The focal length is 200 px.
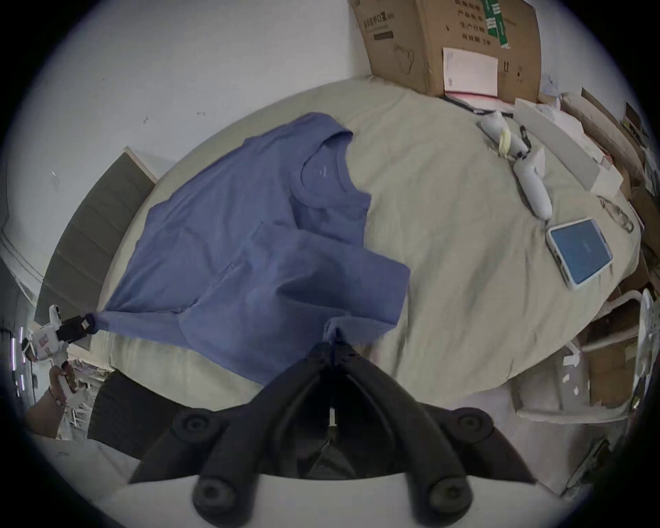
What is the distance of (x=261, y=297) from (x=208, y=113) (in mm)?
1184

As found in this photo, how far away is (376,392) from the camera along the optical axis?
0.201 feet

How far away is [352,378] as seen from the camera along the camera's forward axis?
0.239 feet

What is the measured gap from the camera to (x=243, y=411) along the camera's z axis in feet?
0.17

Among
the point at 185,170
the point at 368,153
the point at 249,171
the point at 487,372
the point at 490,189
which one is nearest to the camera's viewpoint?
the point at 487,372

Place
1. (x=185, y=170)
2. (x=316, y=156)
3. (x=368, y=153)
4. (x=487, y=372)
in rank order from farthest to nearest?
1. (x=185, y=170)
2. (x=316, y=156)
3. (x=368, y=153)
4. (x=487, y=372)

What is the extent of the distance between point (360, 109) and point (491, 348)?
0.51 meters

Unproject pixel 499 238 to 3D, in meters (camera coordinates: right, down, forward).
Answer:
(0.168, -0.026, 0.145)

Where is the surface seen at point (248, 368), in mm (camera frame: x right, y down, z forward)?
(-74, 95, 152)

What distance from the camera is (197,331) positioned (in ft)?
0.59

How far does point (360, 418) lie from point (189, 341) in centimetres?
21.4

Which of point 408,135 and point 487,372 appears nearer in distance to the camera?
point 487,372

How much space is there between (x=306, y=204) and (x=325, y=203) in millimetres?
26

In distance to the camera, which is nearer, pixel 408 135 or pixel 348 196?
pixel 348 196

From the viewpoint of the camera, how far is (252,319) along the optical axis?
0.17m

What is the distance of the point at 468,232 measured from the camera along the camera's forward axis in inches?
6.22

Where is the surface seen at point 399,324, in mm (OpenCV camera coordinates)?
(54, 47, 142)

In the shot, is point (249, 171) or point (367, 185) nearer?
point (367, 185)

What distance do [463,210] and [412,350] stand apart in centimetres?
15.1

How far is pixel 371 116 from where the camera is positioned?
1.077 feet

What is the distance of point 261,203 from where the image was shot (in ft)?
0.83

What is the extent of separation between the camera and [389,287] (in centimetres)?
15.3

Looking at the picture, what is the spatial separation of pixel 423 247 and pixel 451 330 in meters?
0.08
